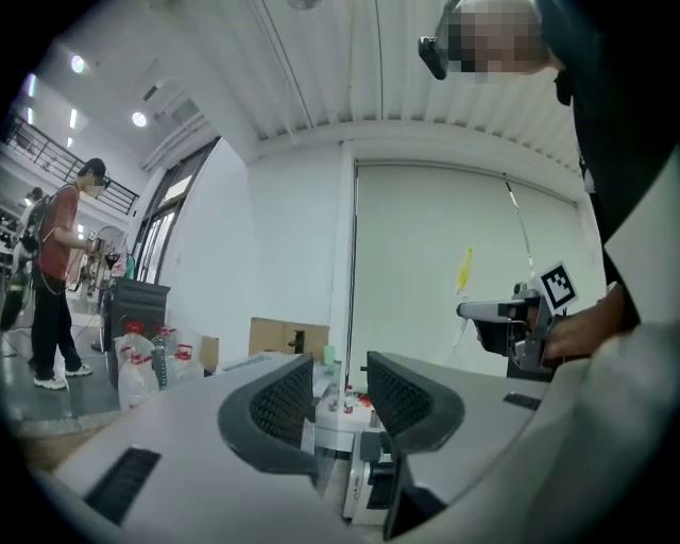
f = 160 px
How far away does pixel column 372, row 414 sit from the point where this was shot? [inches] The depth is 31.1 inches.
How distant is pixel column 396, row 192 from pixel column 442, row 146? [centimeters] Roughly 72.1 centimeters in a straight line.
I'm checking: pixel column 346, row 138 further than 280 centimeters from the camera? No.
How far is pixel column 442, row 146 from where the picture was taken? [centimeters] Its depth is about 116.8 centimeters.
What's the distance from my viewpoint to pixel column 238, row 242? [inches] It's roughly 50.5 inches from the lens.
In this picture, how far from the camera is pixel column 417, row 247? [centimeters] Somewhere near 120.7 centimeters.
